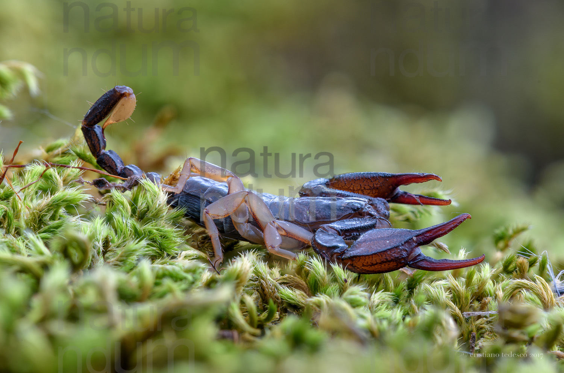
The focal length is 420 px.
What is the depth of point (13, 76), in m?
0.04
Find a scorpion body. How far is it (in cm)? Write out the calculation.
Pixel: (281, 218)
Edge pixels: (90, 147), (481, 260)
Span in the image = sqrt((481 - 90)^2 + (260 - 147)^2) = 407 px
Actual span ≈ 3.1 cm
Depth = focal length * actual span / span in the image = 420 * 3.1 / 407 = 3.2 cm
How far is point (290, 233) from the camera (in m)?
0.03
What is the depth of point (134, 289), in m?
0.02
